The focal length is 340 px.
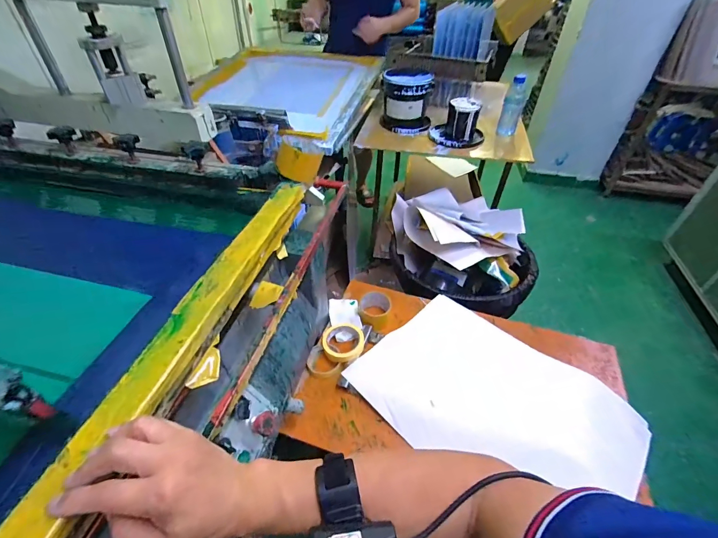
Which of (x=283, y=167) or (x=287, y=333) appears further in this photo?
(x=287, y=333)

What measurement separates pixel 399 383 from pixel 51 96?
97.3cm

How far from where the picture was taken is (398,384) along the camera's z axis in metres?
0.760

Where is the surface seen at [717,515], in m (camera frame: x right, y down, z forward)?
(1.384, 0.954, 1.328)

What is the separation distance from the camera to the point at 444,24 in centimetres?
146.4

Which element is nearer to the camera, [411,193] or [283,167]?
[283,167]

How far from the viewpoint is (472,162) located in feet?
7.738

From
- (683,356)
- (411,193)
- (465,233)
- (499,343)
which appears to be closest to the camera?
(499,343)

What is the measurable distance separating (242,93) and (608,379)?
1712 mm

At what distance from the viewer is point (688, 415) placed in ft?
4.645

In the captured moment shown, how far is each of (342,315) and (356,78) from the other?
1.249 m

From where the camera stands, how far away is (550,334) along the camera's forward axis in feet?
3.010

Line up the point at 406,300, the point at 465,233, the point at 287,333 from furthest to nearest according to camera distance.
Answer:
the point at 465,233, the point at 406,300, the point at 287,333

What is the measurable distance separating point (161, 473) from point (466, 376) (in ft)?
2.143

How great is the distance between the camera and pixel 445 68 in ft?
5.220

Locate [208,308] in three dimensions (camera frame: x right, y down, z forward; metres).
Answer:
(-0.182, 0.048, 0.416)

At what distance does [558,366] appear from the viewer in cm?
81.4

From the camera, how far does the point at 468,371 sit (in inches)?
31.23

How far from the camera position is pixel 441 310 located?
0.954 meters

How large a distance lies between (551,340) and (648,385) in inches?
45.03

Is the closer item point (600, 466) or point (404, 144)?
point (600, 466)

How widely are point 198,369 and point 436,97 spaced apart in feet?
5.539

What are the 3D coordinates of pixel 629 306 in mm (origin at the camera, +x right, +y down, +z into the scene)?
(1473, 205, 1868)
